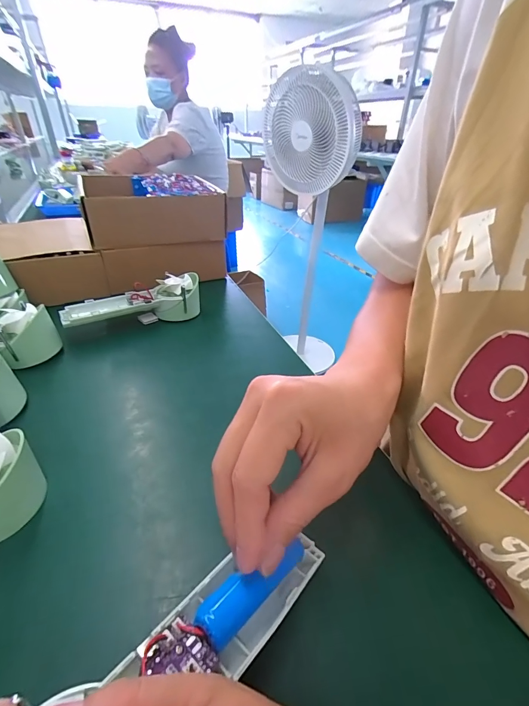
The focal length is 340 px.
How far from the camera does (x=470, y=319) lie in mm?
186

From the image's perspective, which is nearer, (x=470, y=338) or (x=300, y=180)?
(x=470, y=338)

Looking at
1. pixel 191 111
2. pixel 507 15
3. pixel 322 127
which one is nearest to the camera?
pixel 507 15

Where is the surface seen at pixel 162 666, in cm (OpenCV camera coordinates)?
(-4.5, 13.8, 14.9)

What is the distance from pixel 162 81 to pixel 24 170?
1098mm

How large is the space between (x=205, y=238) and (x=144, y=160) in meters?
0.85

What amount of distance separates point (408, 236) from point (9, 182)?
257.2cm

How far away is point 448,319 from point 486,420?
0.06 meters

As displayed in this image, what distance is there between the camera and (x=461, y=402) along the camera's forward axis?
20.0 centimetres

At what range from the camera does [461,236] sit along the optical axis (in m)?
0.19

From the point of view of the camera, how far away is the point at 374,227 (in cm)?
29.9

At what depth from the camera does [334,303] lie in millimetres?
2789

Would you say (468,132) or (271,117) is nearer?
(468,132)

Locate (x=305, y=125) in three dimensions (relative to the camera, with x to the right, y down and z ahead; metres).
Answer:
(0.130, -0.723, 1.073)

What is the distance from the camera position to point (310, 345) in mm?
1775

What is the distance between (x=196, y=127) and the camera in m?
1.52

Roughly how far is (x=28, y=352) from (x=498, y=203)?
41.9 cm

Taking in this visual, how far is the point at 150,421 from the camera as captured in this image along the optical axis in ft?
1.02

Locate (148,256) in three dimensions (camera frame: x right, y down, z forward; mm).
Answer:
(-180, -150, 524)

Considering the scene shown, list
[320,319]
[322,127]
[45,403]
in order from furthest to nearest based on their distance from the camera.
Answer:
[320,319]
[322,127]
[45,403]

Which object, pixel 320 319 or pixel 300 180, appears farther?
pixel 320 319

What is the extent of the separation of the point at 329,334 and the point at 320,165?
4.845ft

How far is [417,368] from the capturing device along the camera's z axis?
23.8 cm
